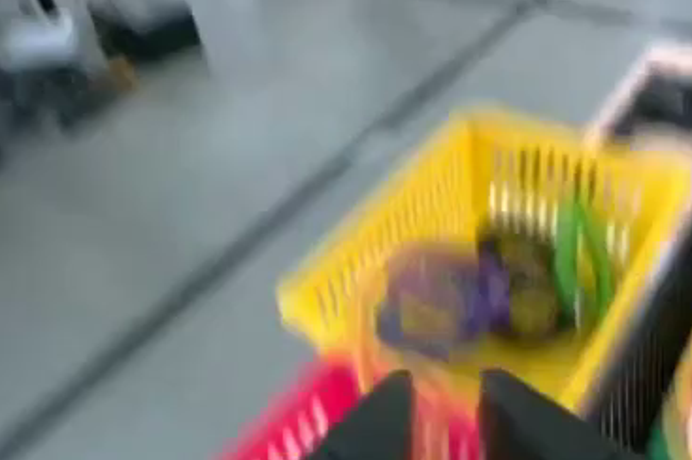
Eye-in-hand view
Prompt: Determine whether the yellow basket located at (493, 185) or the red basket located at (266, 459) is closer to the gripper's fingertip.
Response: Closer one's the red basket.

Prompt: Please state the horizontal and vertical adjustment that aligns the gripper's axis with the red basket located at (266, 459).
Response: It's 5.1 cm left and 6.5 cm down in the gripper's frame.

